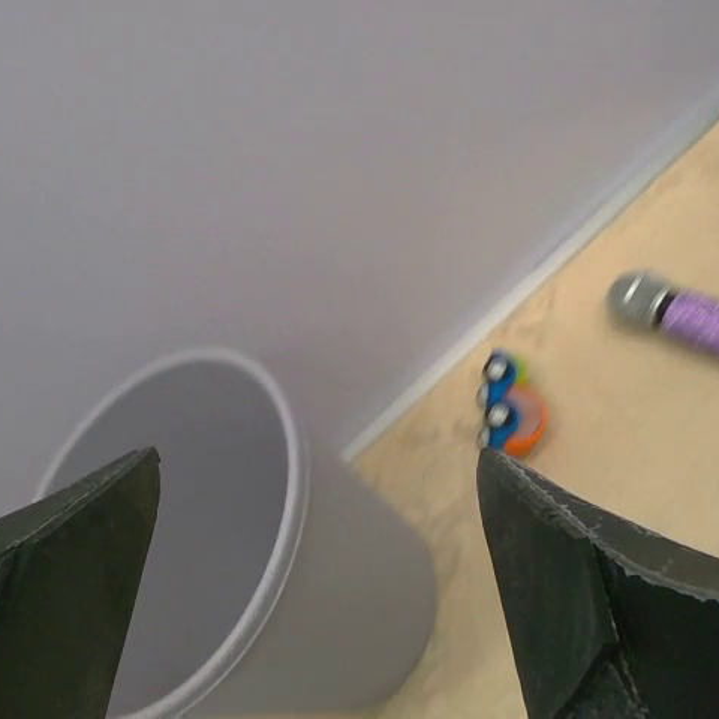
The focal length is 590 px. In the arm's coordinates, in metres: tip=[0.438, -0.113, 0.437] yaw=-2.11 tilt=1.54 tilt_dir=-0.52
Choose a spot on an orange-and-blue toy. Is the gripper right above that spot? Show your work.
Orange-and-blue toy: at (513, 427)
Going straight down, the gripper lands at: (615, 705)
Error right in the picture: about -0.018 m
Error up in the picture: about 0.211 m
Picture right, in the arm's axes = (cos(yaw), sin(yaw)) = (cos(-2.11), sin(-2.11)) = (-0.513, -0.858)
Picture up, in the arm's axes = (-sin(yaw), cos(yaw)) = (0.858, -0.513)
Move = error right * picture right + error up * picture up = -0.018 * (-0.513, -0.858) + 0.211 * (0.858, -0.513) = (0.190, -0.093) m
Target = tip + move = (0.438, -0.113) + (0.190, -0.093) = (0.628, -0.206) m
Length of the move = sqrt(0.190^2 + (-0.093)^2) = 0.212 m
Lined up (within 0.02 m)? 0.212 >= 0.02, so no
